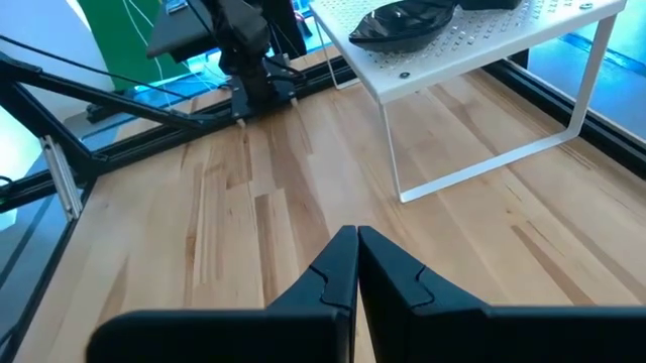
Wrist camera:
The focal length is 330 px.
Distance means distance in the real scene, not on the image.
What is the Euclidean distance between point (57, 26) and point (222, 223)? Roughly is fine. Answer: About 328 cm apart.
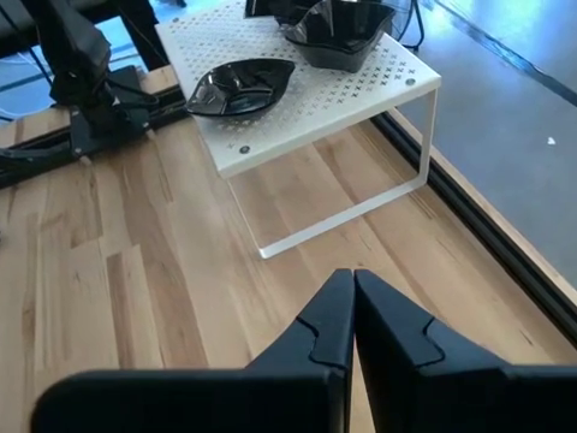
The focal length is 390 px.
What is the Euclidean distance between point (469, 164) and point (149, 172)? Roughly is fine. Answer: About 138 cm apart.
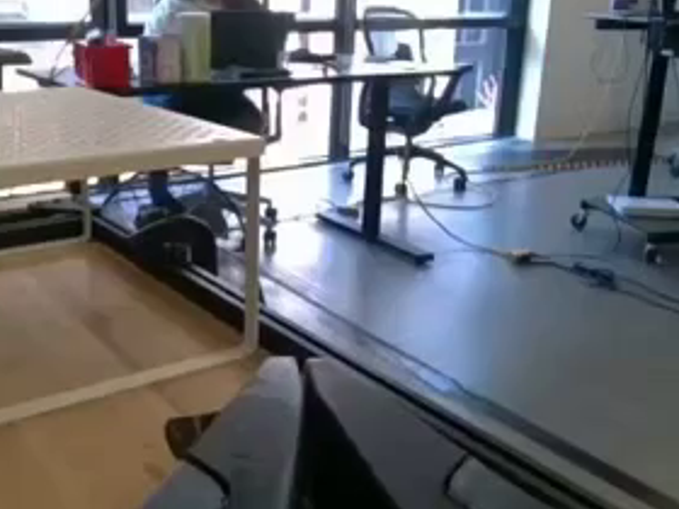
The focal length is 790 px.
What is the Euclidean distance between point (90, 15) and point (73, 8)? Roughly is fine. Answer: About 10 cm apart.
